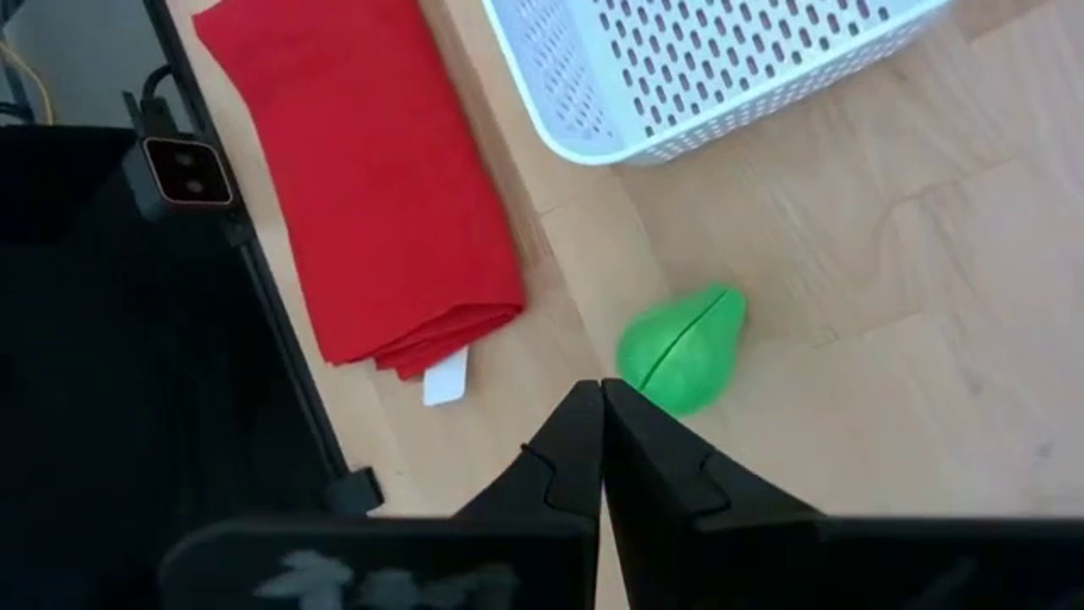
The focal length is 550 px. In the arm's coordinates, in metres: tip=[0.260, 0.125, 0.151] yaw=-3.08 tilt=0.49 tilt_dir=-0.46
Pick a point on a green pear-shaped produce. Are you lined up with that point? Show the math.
Green pear-shaped produce: pixel (680, 339)
Spot straight below the gripper: (701, 316)
Offset right in the image ≈ -0.008 m
Offset up in the image ≈ -0.009 m
Image right, in the arm's axes = (cos(yaw), sin(yaw)) = (cos(-3.08), sin(-3.08)) = (-0.998, -0.062)
Image up, in the arm's axes = (-sin(yaw), cos(yaw)) = (0.062, -0.998)
Move = offset right · image right + offset up · image up = -0.008 · (-0.998, -0.062) + (-0.009) · (0.062, -0.998) = (0.007, 0.009) m
Target = tip + move = (0.260, 0.125) + (0.007, 0.009) = (0.267, 0.134) m
Length of the move = √(0.007² + 0.009²) = 0.011 m
Lined up (within 0.02 m)? 0.011 < 0.02, so yes
